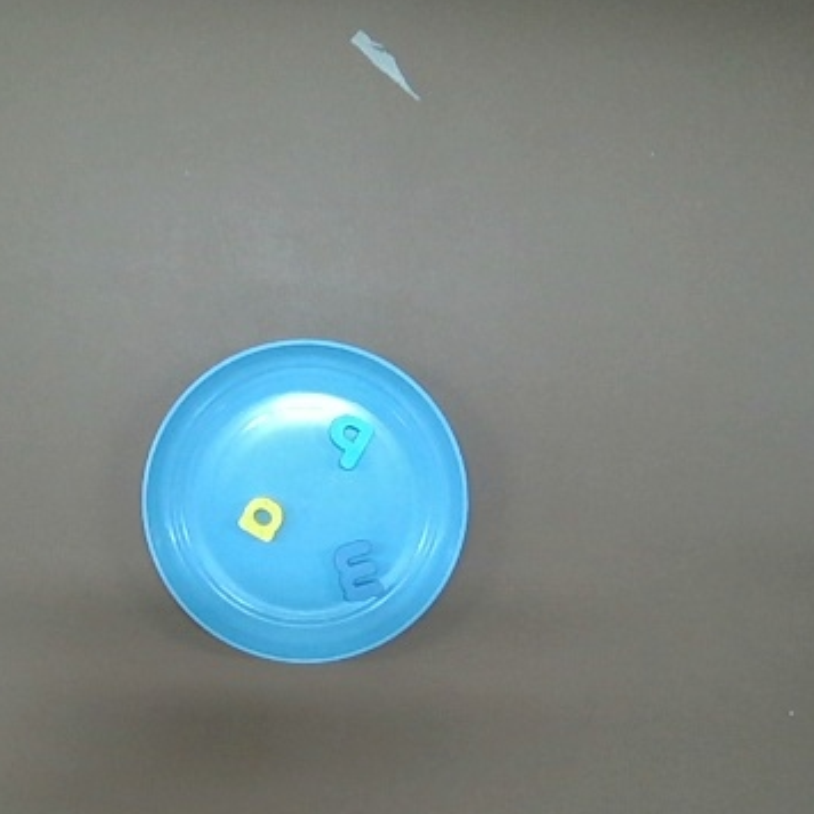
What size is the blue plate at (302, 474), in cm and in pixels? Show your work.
Actual span ~ 19.9 cm
Edges: (142, 501), (467, 501)
Span in pixels = 467 - 142 = 325 px
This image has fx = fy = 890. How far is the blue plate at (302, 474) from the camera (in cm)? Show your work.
Distance = focal length * actual span / span in pixels = 890 * 19.9 / 325 = 54.5 cm
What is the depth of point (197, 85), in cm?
53.9
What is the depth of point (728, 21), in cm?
53.4
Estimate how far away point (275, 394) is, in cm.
55.2
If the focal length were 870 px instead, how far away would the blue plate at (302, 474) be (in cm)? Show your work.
Distance = focal length * actual span / span in pixels = 870 * 19.9 / 325 = 53.3 cm
